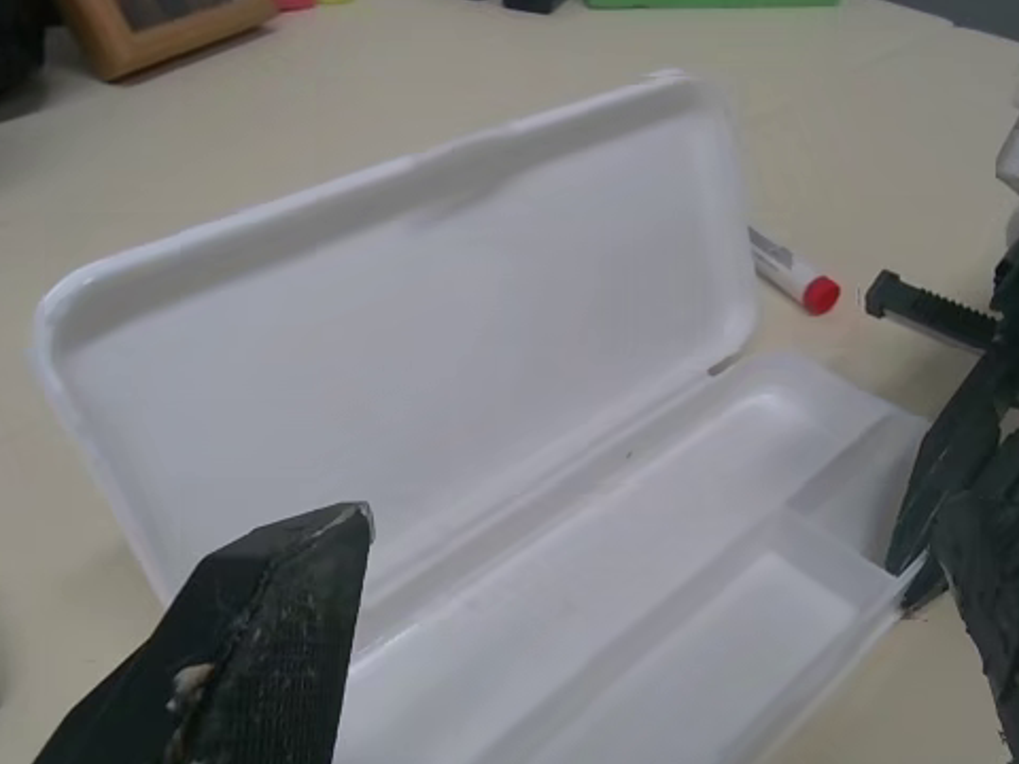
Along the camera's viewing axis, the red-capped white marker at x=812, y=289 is 323mm out.
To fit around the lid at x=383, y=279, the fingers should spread 100mm.
